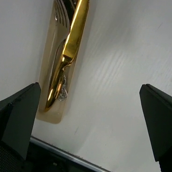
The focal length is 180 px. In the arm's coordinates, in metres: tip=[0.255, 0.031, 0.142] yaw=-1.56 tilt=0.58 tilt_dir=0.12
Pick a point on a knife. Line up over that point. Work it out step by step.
Knife: at (74, 32)
Spot straight below the gripper: (96, 52)
Gap right in the picture ≈ -0.030 m
Gap up in the picture ≈ 0.031 m
Picture right, in the arm's axes = (cos(yaw), sin(yaw)) = (cos(-1.56), sin(-1.56)) = (0.011, -1.000)
Picture up, in the arm's axes = (-sin(yaw), cos(yaw)) = (1.000, 0.011)
Move = gap right × picture right + gap up × picture up = -0.030 × (0.011, -1.000) + 0.031 × (1.000, 0.011) = (0.031, 0.030) m
Goal = tip + move = (0.255, 0.031) + (0.031, 0.030) = (0.286, 0.061) m
Length of the move = √(0.031² + 0.030²) = 0.043 m
Lined up before moving (within 0.02 m)? 0.043 ≥ 0.02, so no
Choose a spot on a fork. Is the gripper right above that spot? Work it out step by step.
Fork: at (60, 16)
Spot straight below the gripper: (96, 52)
Gap right in the picture ≈ -0.049 m
Gap up in the picture ≈ 0.053 m
Picture right, in the arm's axes = (cos(yaw), sin(yaw)) = (cos(-1.56), sin(-1.56)) = (0.011, -1.000)
Picture up, in the arm's axes = (-sin(yaw), cos(yaw)) = (1.000, 0.011)
Move = gap right × picture right + gap up × picture up = -0.049 × (0.011, -1.000) + 0.053 × (1.000, 0.011) = (0.052, 0.050) m
Goal = tip + move = (0.255, 0.031) + (0.052, 0.050) = (0.307, 0.081) m
Length of the move = √(0.052² + 0.050²) = 0.072 m
Lined up (within 0.02 m)? 0.072 ≥ 0.02, so no
